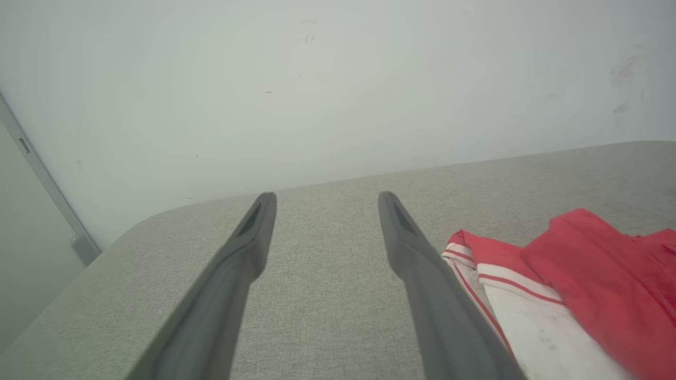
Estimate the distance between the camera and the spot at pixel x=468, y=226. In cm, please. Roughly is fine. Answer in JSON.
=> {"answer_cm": 31}
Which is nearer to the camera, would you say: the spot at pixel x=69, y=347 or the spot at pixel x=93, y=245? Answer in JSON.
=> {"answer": "spot at pixel x=69, y=347"}
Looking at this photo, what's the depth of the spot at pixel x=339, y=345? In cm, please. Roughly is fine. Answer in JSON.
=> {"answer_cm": 21}
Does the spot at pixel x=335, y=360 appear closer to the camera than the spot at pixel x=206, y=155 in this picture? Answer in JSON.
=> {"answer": true}
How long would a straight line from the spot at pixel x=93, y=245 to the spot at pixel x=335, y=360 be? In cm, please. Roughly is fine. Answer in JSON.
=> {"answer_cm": 91}
